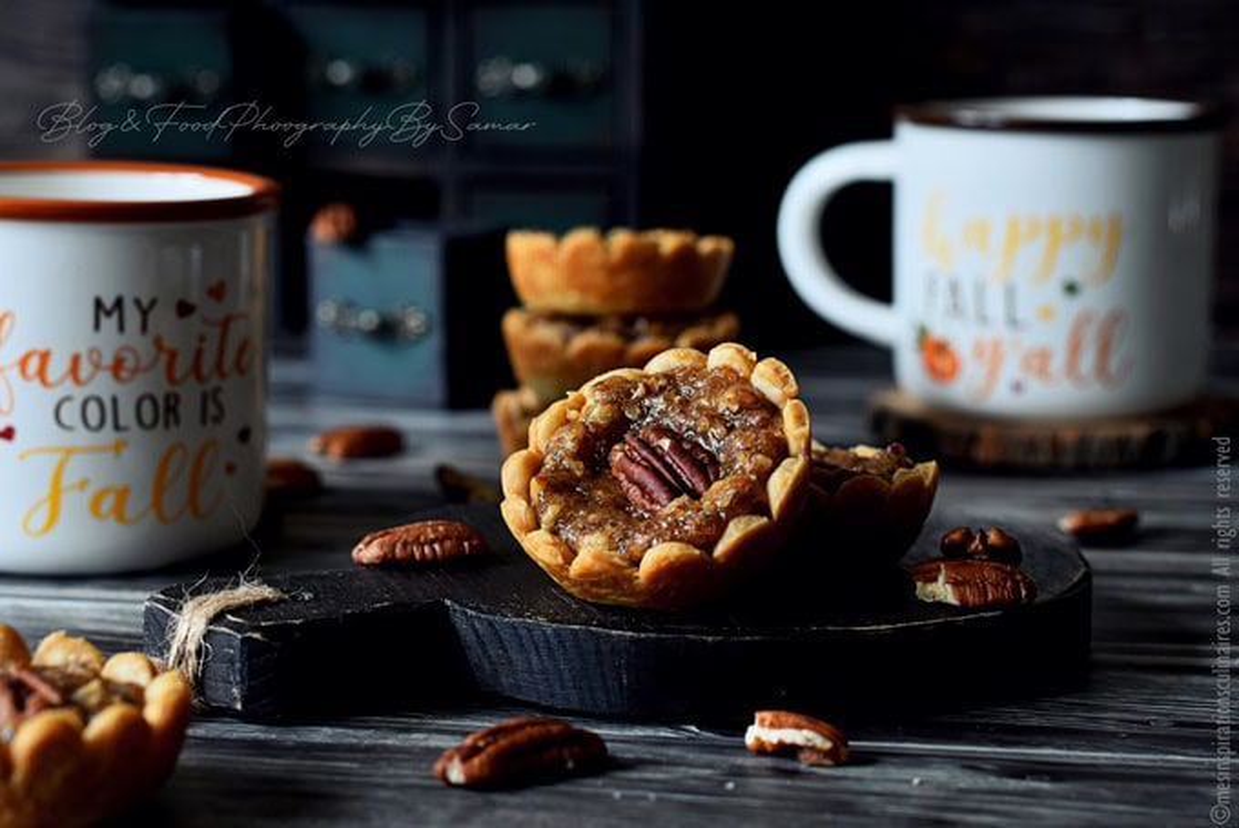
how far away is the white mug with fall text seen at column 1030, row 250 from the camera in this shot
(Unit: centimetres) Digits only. 79.9
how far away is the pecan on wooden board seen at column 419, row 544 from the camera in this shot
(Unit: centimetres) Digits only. 63.0
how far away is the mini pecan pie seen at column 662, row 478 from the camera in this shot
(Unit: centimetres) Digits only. 59.5
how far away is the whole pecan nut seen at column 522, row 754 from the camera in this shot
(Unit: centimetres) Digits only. 55.3
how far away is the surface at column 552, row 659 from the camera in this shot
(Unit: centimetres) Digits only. 58.5
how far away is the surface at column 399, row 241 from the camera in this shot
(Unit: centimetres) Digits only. 90.3
